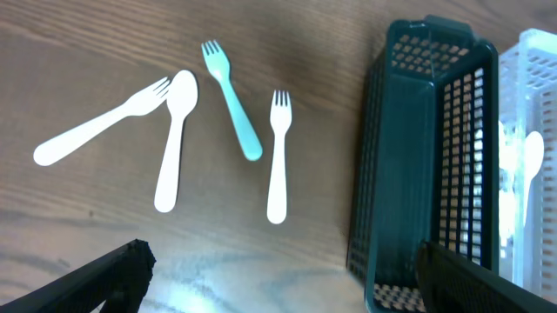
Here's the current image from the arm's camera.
> Align with the glossy white plastic spoon at pixel (180, 96): left or right? Tell me briefly.
Looks like left.
> From the tips of the fingers, how far forward along the approach axis is the glossy white plastic spoon at pixel (180, 96)? Answer in a sentence.
The glossy white plastic spoon at pixel (180, 96) is 0.256 m ahead.
> How far in front of the tool tip does the white fork at pixel (281, 108) sit along the gripper's axis, ignoring sideways offset? Answer in a sentence.
The white fork at pixel (281, 108) is 0.265 m ahead.
> Where is the white fork at pixel (281, 108) left-right relative to the gripper fingers, and how far? Tell me briefly.
For the white fork at pixel (281, 108): 0.001 m right.
> How far in front of the tool tip does the dark basket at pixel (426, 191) sit along the gripper's axis, ignoring sideways offset? Tell me briefly.
The dark basket: 0.229 m.
> How far left/right must the TCP travel to sit in line with the dark basket? Tell me briefly.
For the dark basket: 0.185 m right.
